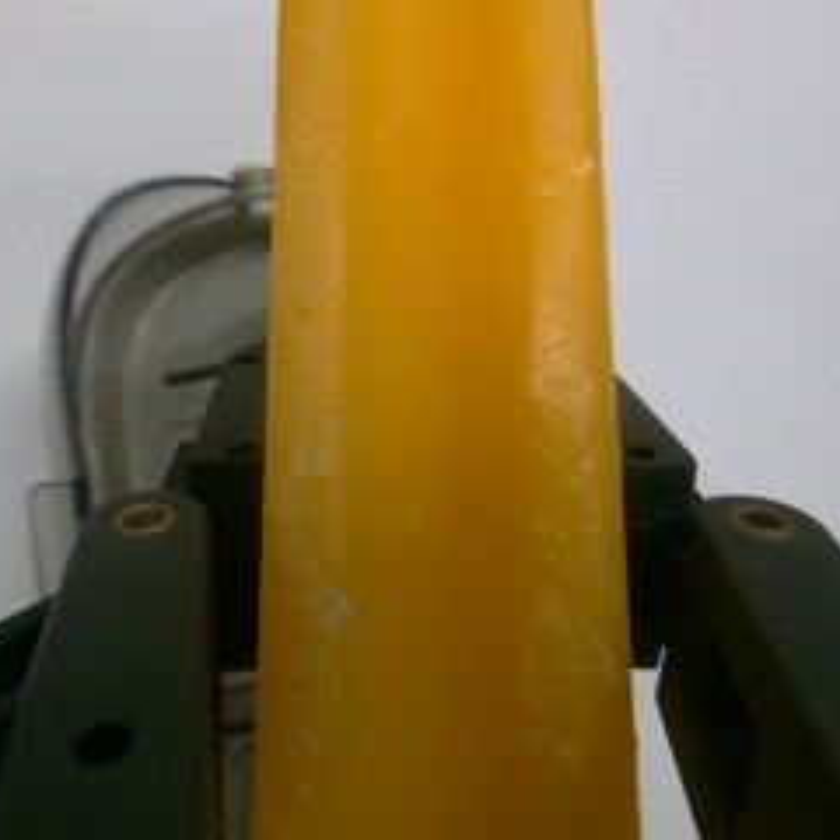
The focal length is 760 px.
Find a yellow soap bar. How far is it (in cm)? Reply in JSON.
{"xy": [446, 708], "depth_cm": 6.8}
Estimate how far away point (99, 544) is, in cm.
7.3
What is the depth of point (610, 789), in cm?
6.7
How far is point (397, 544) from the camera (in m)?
0.07
